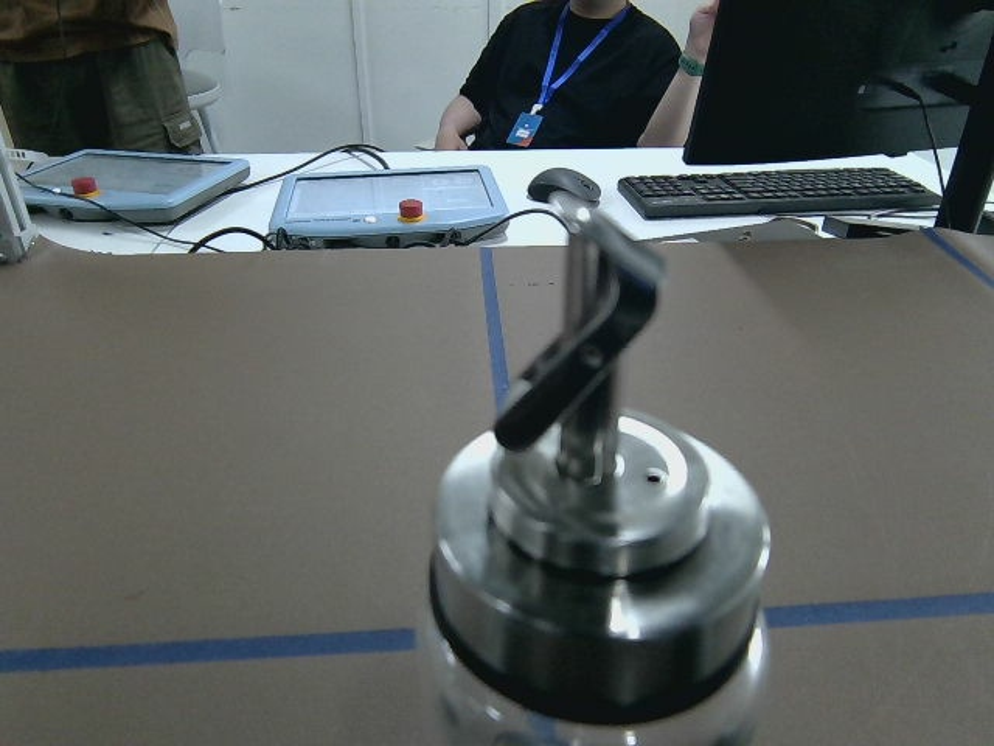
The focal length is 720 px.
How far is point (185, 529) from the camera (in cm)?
33.5
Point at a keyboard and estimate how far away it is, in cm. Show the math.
Position in the image: (777, 190)
Opposite edges: (627, 198), (926, 187)
Size in the image = √((926 - 627)² + (198 - 187)²) = 299 px
Physical size ≈ 43.8 cm
Depth = focal length × physical size / size in the image = 720 × 43.8 / 299 = 105.5 cm
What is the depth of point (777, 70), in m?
0.676
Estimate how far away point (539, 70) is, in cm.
165.6
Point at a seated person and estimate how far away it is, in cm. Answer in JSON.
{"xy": [575, 78], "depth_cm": 161.5}
